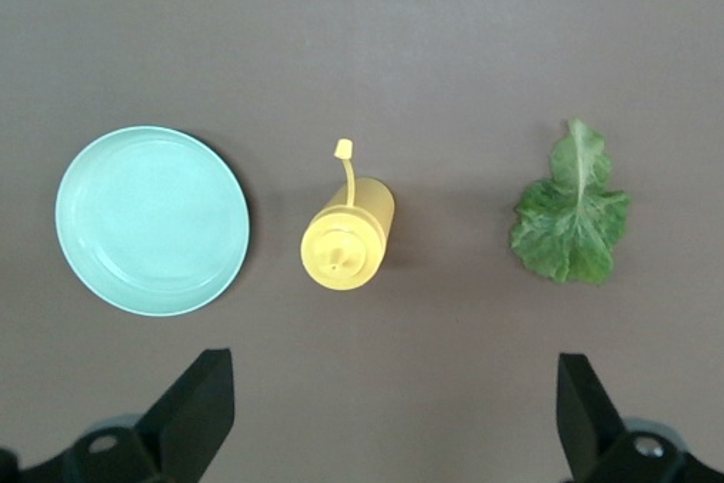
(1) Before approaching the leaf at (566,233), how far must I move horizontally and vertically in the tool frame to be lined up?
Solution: 14.7 centimetres right, 5.7 centimetres down
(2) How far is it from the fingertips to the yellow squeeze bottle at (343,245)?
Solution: approx. 25.8 centimetres
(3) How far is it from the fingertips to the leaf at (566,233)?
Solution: approx. 42.9 centimetres
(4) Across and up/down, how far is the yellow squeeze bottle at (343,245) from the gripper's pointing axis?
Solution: 5.7 centimetres left, 2.9 centimetres down
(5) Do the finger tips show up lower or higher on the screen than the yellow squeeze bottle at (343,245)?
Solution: lower
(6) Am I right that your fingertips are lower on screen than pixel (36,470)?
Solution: no
